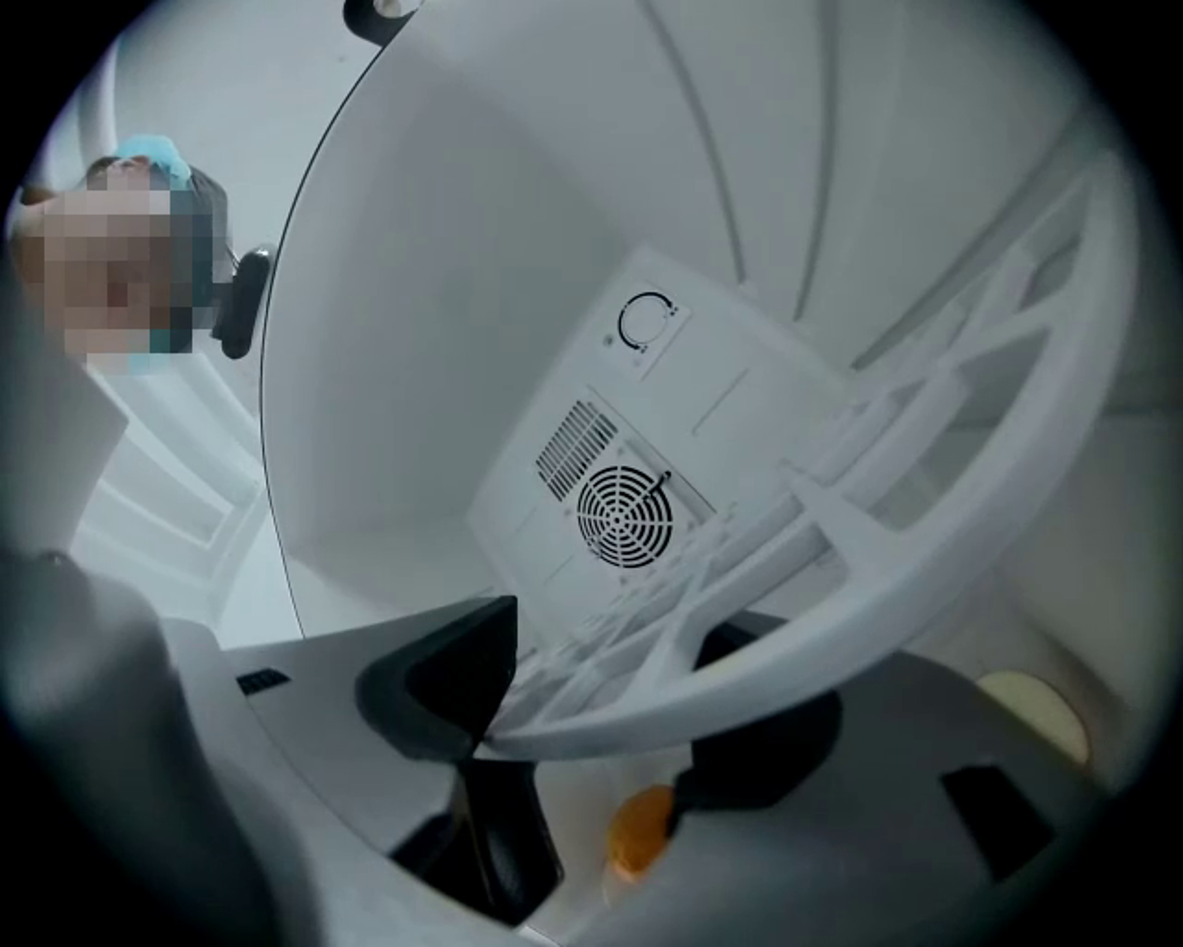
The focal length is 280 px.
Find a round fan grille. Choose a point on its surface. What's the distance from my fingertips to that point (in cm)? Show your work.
Where the fingertips would meet: pixel (576, 597), depth ≈ 10.7 cm
Round fan grille: pixel (625, 515), depth ≈ 20.6 cm
Forward = object depth - fingertip depth = 20.6 - 10.7 = 9.9 cm
Right of the fingertips ≈ 3.1 cm
Down from the fingertips ≈ -1.6 cm
Distance = √(forward² + right² + down²) = √(9.9² + 3.1² + (-1.6)²) = 10.5 cm
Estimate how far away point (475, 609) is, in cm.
7.3
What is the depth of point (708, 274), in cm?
15.6
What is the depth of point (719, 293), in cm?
16.2
